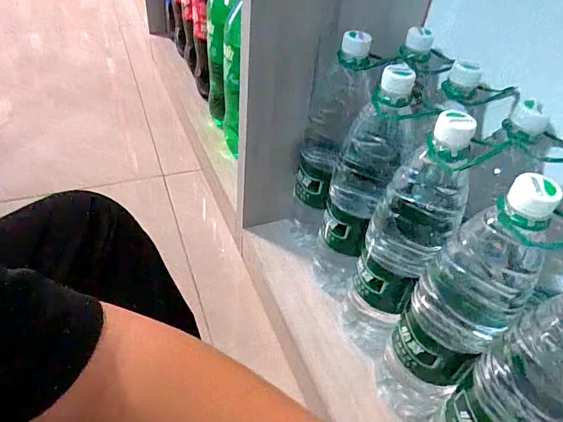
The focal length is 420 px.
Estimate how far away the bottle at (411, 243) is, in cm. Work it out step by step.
Opposite edges: (474, 120), (346, 332)
Real size ≈ 27.7 cm
Size in the image = √((474 − 346)² + (332 − 120)²) = 248 px
Depth = focal length × real size ÷ size in the image = 420 × 27.7 ÷ 248 = 46.9 cm
